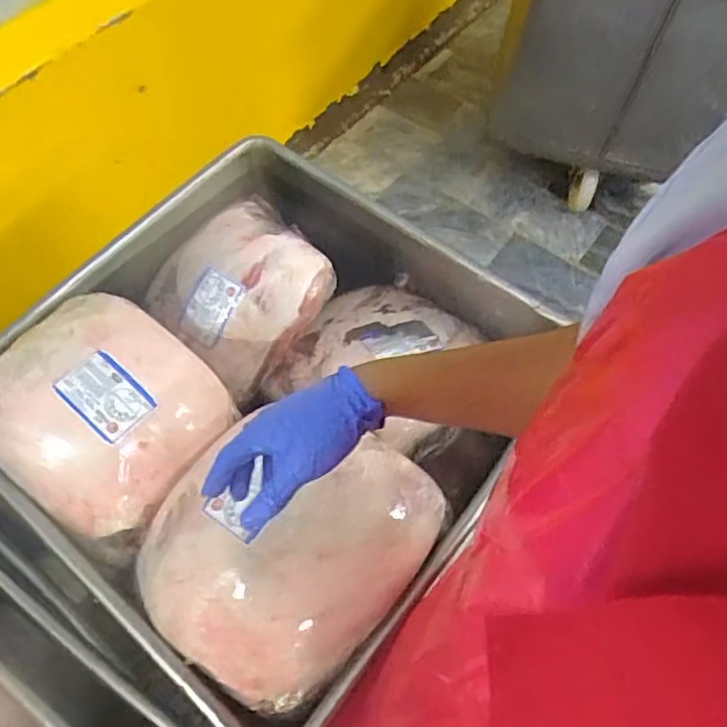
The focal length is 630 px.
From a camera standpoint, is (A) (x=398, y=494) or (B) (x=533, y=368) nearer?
(B) (x=533, y=368)

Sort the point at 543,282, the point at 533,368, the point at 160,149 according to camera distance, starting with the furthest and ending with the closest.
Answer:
1. the point at 543,282
2. the point at 160,149
3. the point at 533,368

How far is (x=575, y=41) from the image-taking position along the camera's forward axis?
52.54 inches

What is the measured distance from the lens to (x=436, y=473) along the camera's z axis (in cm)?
94.8

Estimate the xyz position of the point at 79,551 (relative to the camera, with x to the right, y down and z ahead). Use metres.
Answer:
(-0.336, 0.221, 0.730)

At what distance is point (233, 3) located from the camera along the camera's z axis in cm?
138.0

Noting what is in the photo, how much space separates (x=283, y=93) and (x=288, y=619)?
1645mm

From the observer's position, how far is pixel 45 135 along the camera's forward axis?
1.17 m

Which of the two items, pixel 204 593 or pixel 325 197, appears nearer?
pixel 204 593

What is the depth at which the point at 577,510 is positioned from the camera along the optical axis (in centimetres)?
25.3

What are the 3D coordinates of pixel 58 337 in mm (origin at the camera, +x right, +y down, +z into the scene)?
(-387, -34, 783)

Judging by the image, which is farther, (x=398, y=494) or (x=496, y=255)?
(x=496, y=255)

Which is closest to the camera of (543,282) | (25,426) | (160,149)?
(25,426)

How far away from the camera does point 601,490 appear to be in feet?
0.80

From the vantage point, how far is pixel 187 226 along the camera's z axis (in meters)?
0.96

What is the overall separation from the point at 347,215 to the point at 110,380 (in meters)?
0.50

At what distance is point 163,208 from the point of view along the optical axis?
924 millimetres

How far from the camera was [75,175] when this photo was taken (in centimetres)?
133.4

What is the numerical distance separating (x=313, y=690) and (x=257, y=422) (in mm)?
357

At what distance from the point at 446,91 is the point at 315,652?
69.08 inches

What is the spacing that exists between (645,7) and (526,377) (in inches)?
46.58

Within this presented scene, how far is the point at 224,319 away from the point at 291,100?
1286 mm

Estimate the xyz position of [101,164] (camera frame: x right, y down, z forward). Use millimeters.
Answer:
(-591, -448, 1387)
